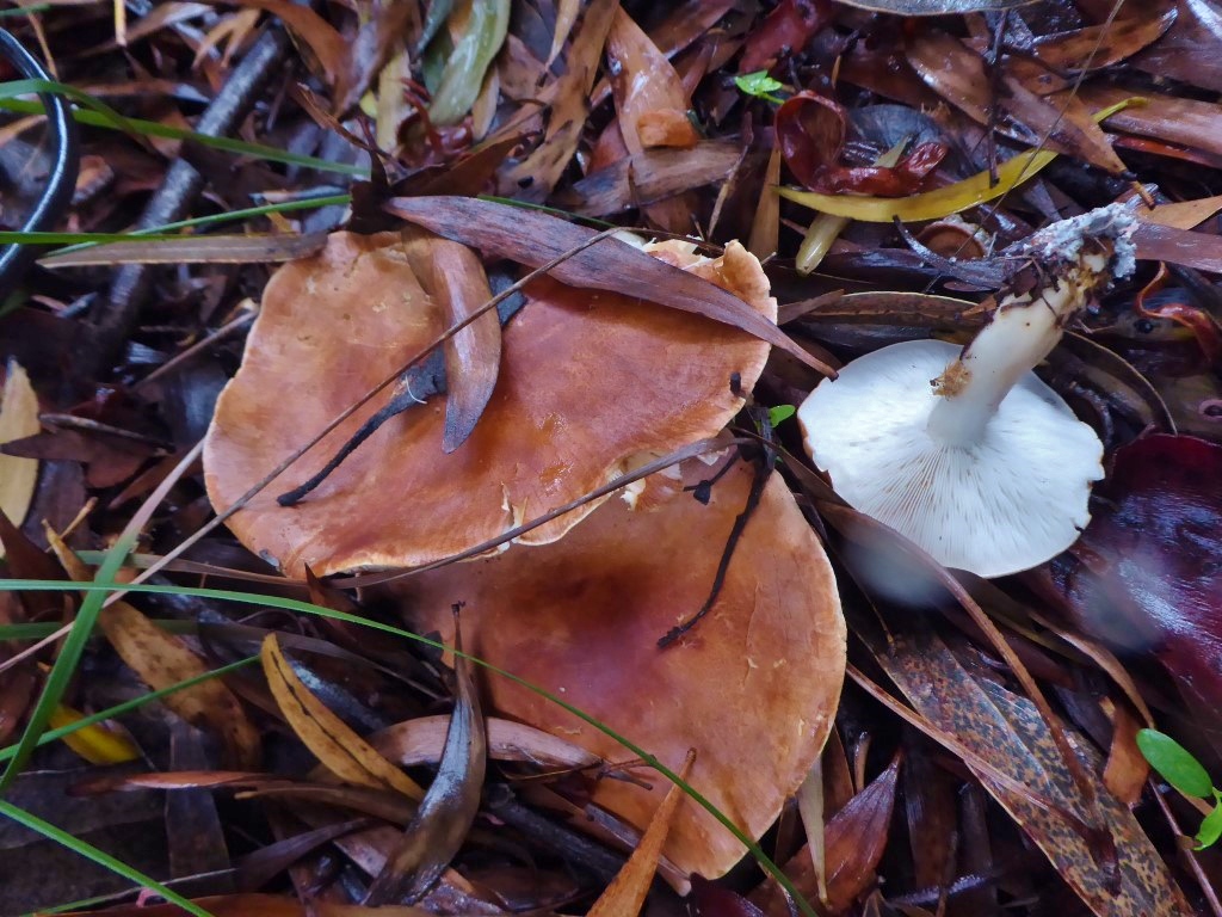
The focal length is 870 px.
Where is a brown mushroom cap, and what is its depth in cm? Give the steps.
Position in the image: (522, 434)
Endpoints: (204, 453), (766, 350)
Apparent span = √((766 - 204)² + (453 - 350)²) = 571 px
True span ≈ 10.4 cm
Depth = focal length × true span / apparent span = 870 × 10.4 / 571 = 15.8 cm
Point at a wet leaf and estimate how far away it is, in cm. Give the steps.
Position in the image: (590, 263)
Endpoints: (392, 201), (831, 373)
Apparent span = √((831 - 392)² + (373 - 201)²) = 471 px
True span ≈ 8.8 cm
Depth = focal length × true span / apparent span = 870 × 8.8 / 471 = 16.3 cm
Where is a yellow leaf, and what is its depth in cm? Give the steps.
Position in the image: (938, 197)
Endpoints: (787, 199), (1136, 102)
Apparent span = √((1136 - 787)² + (199 - 102)²) = 362 px
True span ≈ 7.8 cm
Depth = focal length × true span / apparent span = 870 × 7.8 / 362 = 18.7 cm
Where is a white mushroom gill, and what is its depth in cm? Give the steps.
Position in the image: (977, 418)
Endpoints: (898, 528), (1128, 209)
Apparent span = √((1128 - 898)² + (528 - 209)²) = 393 px
True span ≈ 7.7 cm
Depth = focal length × true span / apparent span = 870 × 7.7 / 393 = 17.0 cm
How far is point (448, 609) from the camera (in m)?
0.175
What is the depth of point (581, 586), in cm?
16.8
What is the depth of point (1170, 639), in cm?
16.0
